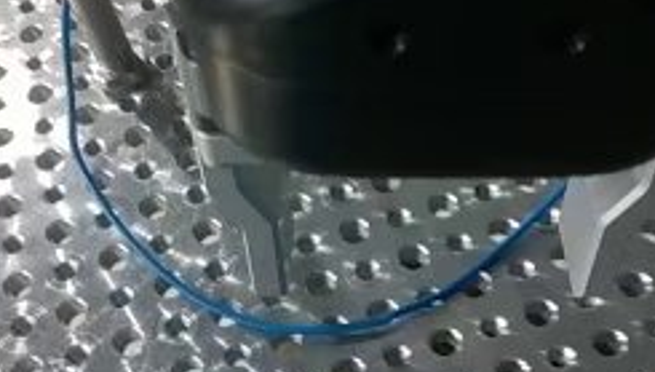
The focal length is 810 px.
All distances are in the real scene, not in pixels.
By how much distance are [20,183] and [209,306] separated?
0.08 m

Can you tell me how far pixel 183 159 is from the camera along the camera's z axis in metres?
0.27

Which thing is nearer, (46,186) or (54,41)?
(46,186)

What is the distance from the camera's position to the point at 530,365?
21.7 centimetres

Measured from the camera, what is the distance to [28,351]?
23.4 cm

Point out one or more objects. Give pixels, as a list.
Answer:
- thin blue cable [383,322]

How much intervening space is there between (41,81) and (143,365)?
114 mm

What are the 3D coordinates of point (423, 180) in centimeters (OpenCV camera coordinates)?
(3.0, -0.2, 25.1)

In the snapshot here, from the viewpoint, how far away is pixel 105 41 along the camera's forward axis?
0.27 meters

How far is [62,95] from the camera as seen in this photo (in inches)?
11.15

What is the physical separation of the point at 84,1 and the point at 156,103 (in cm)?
4.0

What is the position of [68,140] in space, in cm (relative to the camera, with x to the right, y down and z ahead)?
(-8.4, -1.5, 27.2)

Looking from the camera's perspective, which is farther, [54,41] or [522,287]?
[54,41]

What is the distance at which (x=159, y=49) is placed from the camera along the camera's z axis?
290mm

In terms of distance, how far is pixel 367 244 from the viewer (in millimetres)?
241

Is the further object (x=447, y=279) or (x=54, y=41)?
(x=54, y=41)

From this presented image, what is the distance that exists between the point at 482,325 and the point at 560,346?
0.072 feet

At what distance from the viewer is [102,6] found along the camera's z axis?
0.26 metres
